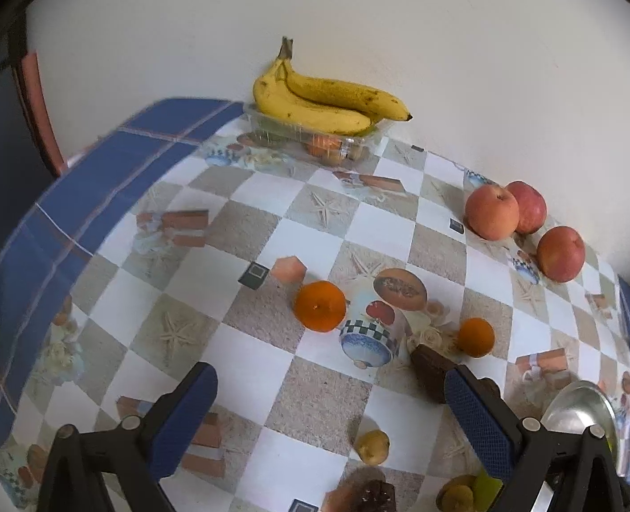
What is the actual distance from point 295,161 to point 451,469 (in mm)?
368

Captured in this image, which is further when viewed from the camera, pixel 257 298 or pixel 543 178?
pixel 543 178

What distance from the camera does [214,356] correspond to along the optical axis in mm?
189

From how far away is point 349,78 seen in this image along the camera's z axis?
0.351 metres

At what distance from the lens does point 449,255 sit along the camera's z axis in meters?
0.263

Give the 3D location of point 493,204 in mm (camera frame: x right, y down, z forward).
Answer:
(201, -64, 260)

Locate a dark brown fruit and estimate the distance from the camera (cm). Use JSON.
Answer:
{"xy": [428, 369], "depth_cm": 17.9}

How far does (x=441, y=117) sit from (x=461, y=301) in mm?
282

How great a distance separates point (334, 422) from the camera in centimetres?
16.9

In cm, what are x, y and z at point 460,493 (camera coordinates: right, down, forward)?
(10.4, 16.9, 11.9)

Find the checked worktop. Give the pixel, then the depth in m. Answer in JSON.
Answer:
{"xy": [252, 372], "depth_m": 0.186}

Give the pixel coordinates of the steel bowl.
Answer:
(578, 409)

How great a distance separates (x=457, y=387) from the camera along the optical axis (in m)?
0.088

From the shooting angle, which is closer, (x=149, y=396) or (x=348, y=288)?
(x=149, y=396)

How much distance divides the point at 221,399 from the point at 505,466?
0.181 metres

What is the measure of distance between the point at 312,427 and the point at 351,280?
128mm

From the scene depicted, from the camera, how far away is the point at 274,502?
0.128 meters

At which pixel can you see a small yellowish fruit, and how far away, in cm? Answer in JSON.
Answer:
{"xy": [372, 446], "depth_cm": 14.4}

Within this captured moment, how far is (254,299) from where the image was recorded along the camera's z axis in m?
0.221

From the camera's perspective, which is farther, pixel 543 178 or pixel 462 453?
pixel 543 178

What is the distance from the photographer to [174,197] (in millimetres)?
281
